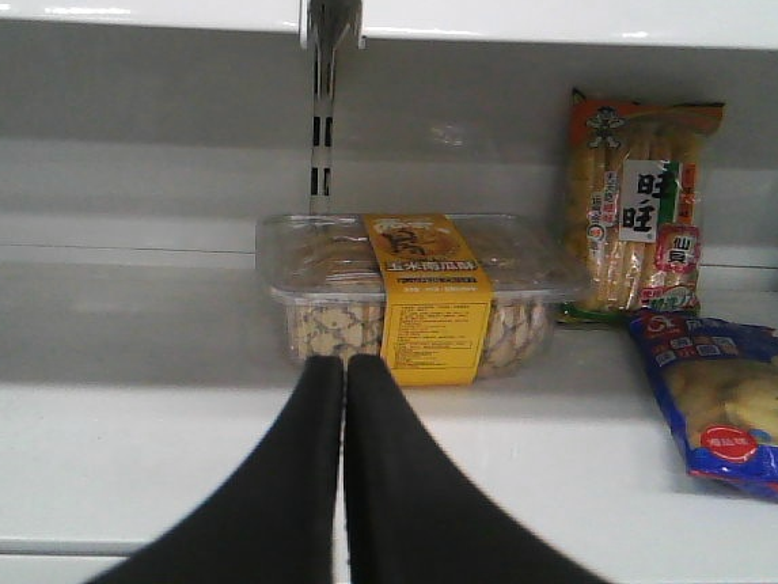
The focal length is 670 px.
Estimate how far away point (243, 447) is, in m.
0.433
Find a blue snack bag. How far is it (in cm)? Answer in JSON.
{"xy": [714, 370], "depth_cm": 46.9}
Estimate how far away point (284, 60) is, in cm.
59.8
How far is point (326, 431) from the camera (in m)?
0.089
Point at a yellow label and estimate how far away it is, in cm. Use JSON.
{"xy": [439, 288], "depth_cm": 45.0}
